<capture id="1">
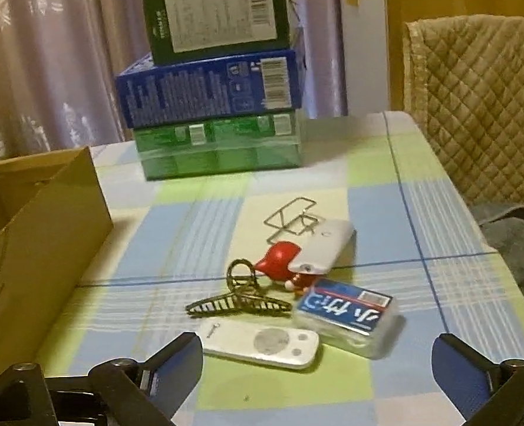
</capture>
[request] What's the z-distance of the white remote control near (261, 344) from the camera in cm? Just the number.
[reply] 38.0
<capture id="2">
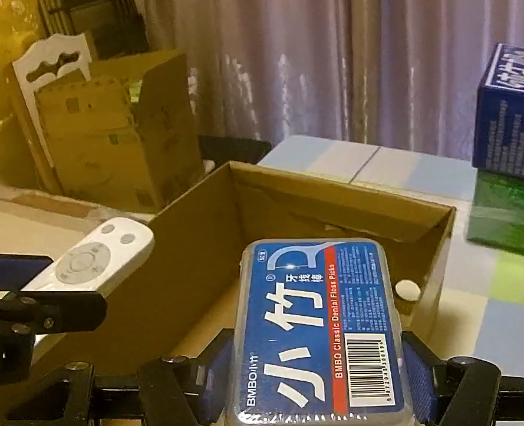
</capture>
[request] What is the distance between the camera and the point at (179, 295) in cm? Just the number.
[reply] 39.3
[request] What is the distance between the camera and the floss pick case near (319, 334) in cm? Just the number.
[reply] 12.3
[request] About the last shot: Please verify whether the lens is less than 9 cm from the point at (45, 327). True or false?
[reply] False.
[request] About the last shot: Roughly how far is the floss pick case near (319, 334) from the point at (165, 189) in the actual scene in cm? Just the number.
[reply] 113.3
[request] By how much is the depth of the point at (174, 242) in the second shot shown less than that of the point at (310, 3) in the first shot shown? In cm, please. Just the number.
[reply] 112.7
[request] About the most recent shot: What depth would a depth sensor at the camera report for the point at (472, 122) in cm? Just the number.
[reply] 134.1
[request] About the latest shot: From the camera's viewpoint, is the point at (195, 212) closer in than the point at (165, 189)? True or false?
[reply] True.
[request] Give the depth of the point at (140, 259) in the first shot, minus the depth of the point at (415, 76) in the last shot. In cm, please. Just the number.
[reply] -80.9
